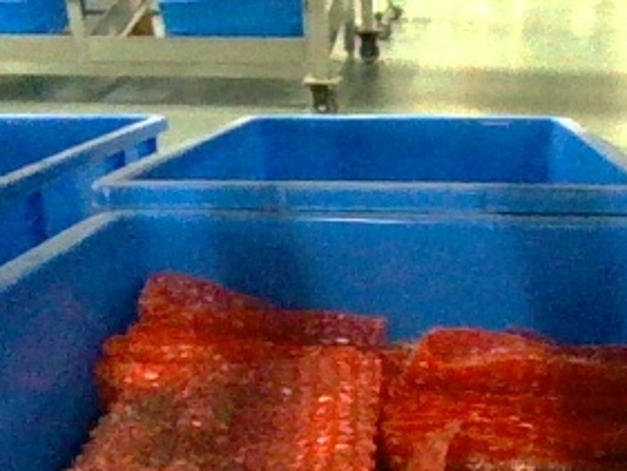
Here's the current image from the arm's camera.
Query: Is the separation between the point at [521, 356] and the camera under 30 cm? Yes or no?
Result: no
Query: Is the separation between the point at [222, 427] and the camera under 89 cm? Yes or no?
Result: yes
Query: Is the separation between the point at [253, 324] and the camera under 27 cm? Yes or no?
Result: no
